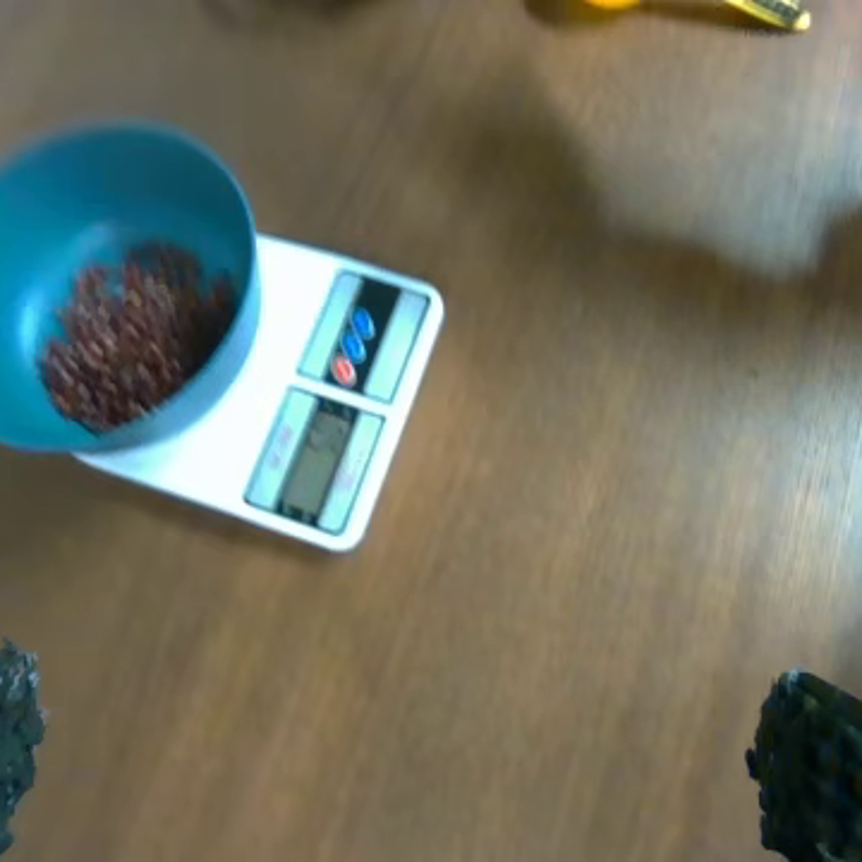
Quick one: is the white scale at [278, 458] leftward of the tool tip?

Yes.

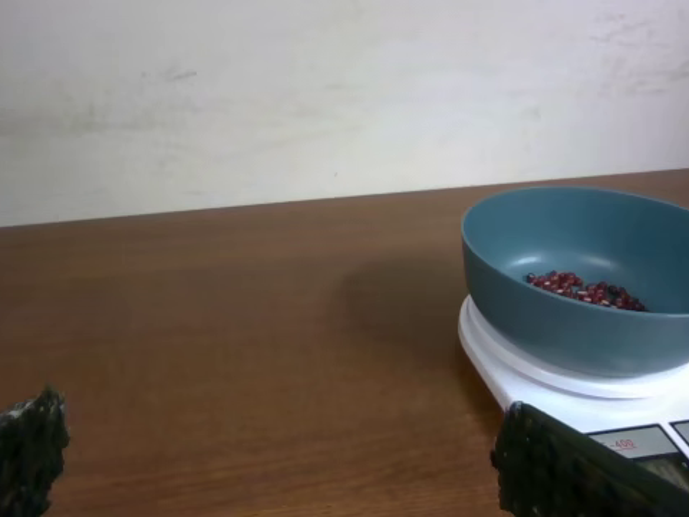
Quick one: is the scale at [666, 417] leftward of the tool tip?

No.

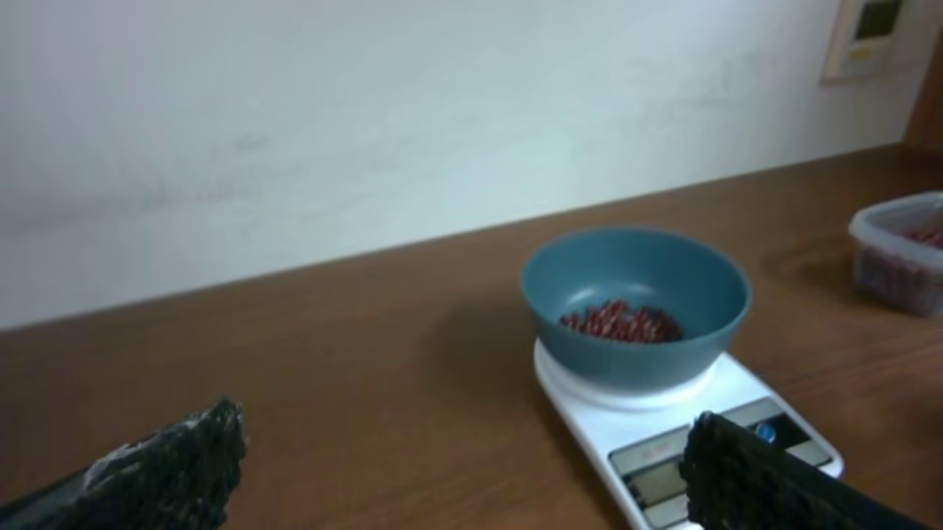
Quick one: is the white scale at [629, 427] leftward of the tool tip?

No.

